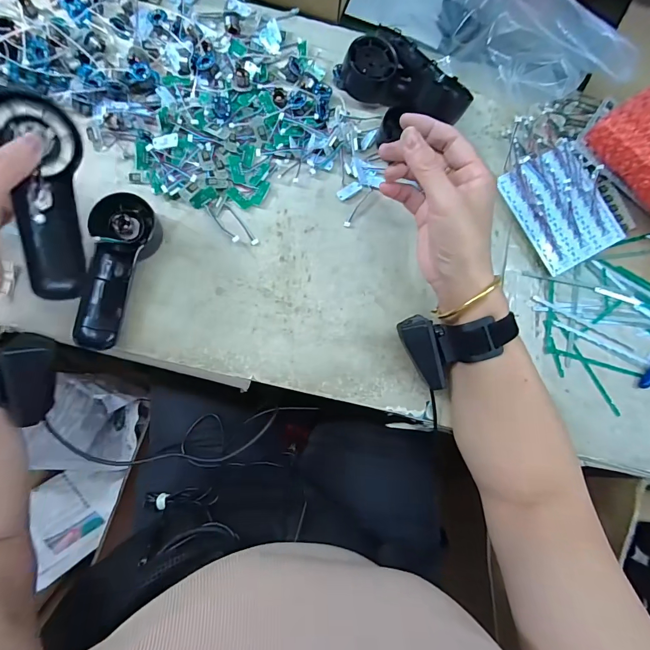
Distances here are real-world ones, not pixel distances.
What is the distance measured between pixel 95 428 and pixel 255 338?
64.2 centimetres

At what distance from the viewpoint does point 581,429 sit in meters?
0.381

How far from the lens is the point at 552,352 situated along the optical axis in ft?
1.298

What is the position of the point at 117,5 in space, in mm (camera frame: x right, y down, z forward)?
(-242, -372, 426)

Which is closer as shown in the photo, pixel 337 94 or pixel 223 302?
pixel 223 302

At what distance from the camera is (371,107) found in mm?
437

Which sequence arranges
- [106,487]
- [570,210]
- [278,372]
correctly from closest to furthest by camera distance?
1. [278,372]
2. [570,210]
3. [106,487]

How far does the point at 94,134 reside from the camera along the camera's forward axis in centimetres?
39.1

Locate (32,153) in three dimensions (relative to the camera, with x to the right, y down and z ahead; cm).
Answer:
(-21.4, -12.6, 26.8)

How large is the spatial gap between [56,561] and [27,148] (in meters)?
0.744

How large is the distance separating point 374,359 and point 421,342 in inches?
2.36

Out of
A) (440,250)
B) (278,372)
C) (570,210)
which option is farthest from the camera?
(570,210)

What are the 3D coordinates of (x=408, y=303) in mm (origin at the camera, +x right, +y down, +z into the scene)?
(89, -23, 392)

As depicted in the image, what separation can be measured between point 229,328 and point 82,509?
0.705m

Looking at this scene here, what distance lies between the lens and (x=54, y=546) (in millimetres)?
703

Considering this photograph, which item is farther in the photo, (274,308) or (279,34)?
(279,34)

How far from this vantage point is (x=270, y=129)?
1.345 ft

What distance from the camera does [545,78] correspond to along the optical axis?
38.0 centimetres

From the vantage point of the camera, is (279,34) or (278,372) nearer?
(278,372)

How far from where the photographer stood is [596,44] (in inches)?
15.51

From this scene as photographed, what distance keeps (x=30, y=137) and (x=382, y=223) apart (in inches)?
12.31

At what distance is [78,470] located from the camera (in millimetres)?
830

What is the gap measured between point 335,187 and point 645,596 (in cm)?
98.3
